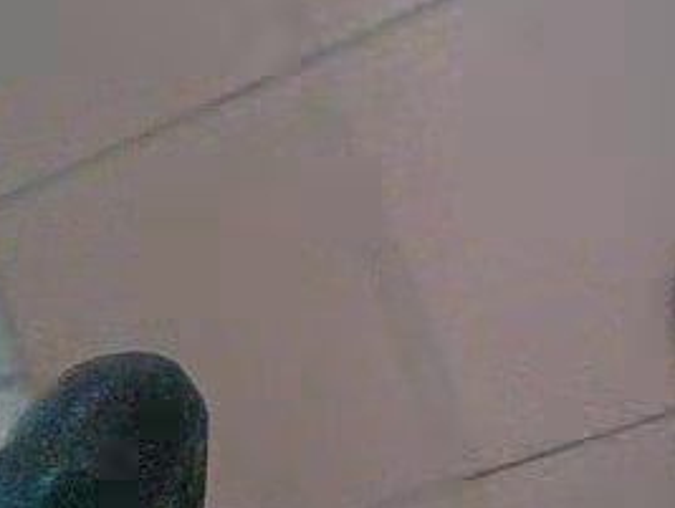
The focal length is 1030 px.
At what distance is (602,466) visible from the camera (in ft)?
2.026

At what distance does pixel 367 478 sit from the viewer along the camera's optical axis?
26.39 inches

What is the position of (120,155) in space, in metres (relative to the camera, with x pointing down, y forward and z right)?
(-0.064, 0.722, -0.142)

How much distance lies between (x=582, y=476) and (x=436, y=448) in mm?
96

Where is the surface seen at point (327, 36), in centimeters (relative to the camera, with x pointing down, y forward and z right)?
(-13.7, 67.5, -0.4)

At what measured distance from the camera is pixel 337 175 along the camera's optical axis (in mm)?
673

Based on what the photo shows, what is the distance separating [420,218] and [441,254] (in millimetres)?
26

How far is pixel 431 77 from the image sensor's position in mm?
653

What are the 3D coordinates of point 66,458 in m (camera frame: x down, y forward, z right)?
(0.015, 0.077, -0.020)

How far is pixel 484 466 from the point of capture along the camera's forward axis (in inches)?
25.38

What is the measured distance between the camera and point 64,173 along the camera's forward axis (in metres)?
0.734

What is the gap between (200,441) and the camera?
0.336 feet

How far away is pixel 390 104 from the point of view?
66.2cm

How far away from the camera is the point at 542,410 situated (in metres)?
0.631

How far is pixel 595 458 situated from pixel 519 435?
50 mm
